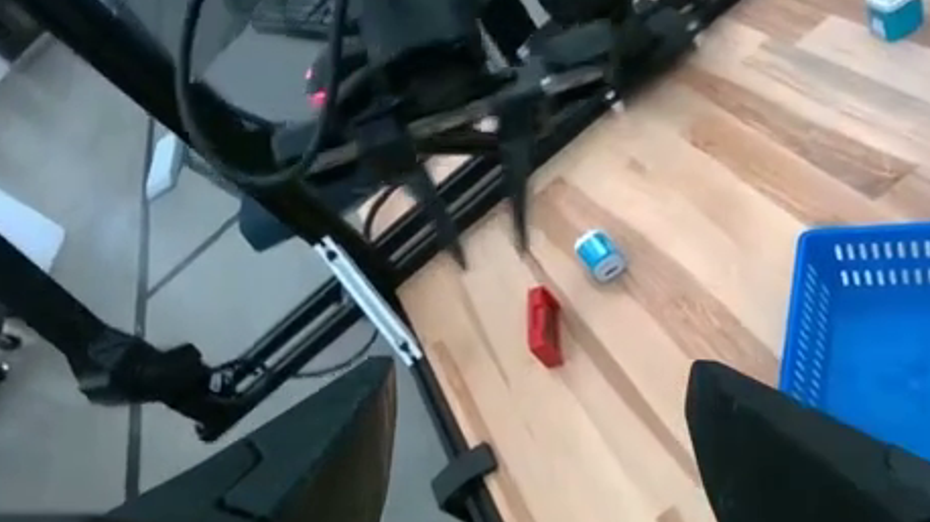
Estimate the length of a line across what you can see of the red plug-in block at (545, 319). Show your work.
True size ≈ 6.5 cm
Opposite edges: (545, 289), (545, 364)
Size in pixels = 364 − 289 = 75 px
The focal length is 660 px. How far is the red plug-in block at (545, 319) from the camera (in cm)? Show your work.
Distance from the camera = focal length × true size / size in pixels = 660 × 6.5 / 75 = 57.2 cm
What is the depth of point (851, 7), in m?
0.60
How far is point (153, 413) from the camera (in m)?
2.57
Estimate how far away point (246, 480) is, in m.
0.06
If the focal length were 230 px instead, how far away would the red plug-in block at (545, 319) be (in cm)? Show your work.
Distance from the camera = focal length × true size / size in pixels = 230 × 6.5 / 75 = 19.9 cm
